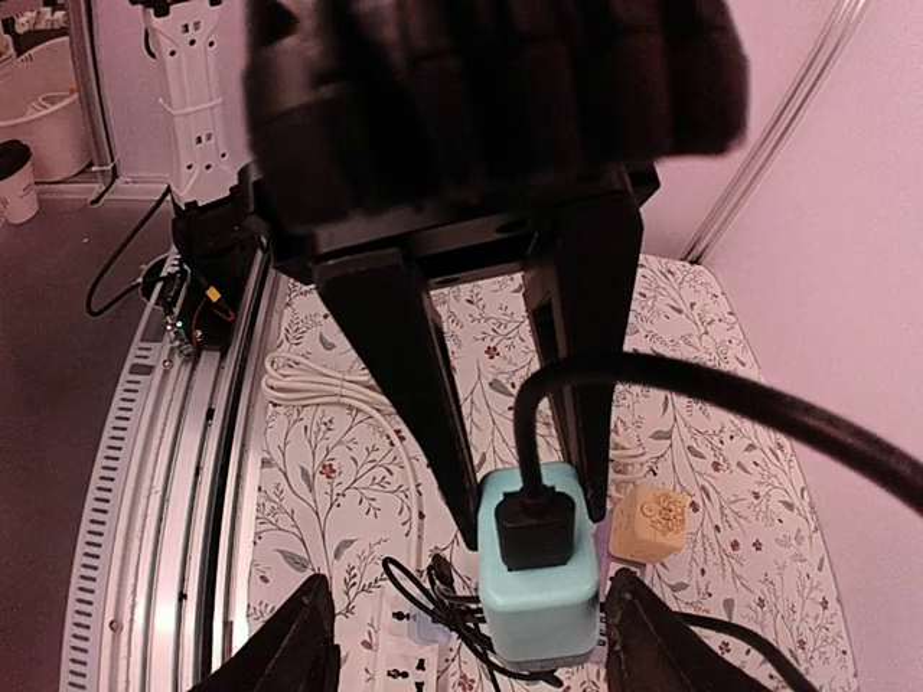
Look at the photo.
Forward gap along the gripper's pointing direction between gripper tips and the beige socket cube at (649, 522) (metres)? About 0.225 m.
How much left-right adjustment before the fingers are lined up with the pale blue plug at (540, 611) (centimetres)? Approximately 1.5 cm to the right.
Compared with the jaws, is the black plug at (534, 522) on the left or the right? Hmm, right.
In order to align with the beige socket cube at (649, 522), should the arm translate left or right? Right, judging by the image.
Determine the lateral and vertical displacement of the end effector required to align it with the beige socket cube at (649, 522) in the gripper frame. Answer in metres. It's 0.163 m to the right and 0.218 m down.
